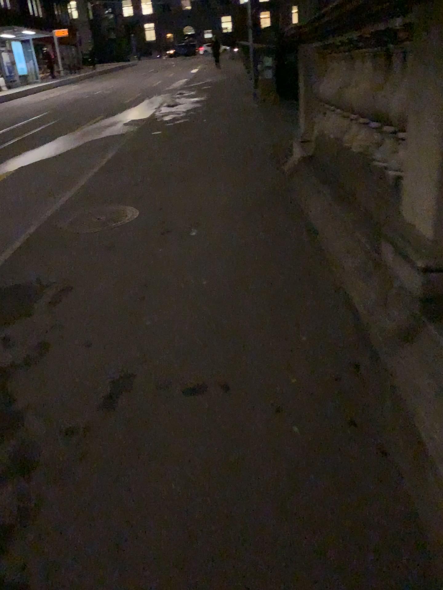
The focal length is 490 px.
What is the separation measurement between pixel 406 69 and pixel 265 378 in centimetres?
129

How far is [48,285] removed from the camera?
10.8ft

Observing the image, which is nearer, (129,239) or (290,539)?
(290,539)

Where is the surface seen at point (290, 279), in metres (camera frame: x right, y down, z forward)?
(0.43, -0.06, 2.96)

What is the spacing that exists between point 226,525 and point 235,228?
2657 mm

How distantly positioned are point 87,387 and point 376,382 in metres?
1.25

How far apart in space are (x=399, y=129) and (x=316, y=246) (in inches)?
44.2

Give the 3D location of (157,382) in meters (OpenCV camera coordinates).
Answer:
(-0.28, 0.42, 2.18)

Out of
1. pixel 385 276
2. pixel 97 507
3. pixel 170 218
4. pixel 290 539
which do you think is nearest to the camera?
pixel 290 539

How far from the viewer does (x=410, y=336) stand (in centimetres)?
157

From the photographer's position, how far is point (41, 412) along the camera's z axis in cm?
210

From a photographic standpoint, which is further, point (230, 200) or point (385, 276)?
point (230, 200)

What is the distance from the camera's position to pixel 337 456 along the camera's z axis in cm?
169

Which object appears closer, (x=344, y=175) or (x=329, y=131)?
(x=344, y=175)

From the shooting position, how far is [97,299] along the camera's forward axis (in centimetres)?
300

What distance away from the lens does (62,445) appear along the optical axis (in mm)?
1913

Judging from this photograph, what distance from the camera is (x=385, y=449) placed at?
1.69 m

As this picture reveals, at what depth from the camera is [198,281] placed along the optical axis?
10.2 ft

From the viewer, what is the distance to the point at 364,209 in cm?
251

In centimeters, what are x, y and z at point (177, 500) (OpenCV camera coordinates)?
(-14, 70, 161)

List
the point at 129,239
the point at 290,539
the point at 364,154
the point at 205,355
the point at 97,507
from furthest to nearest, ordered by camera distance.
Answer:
the point at 129,239
the point at 364,154
the point at 205,355
the point at 97,507
the point at 290,539

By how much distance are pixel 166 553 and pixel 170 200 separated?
3.74 meters

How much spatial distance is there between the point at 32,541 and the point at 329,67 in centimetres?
367
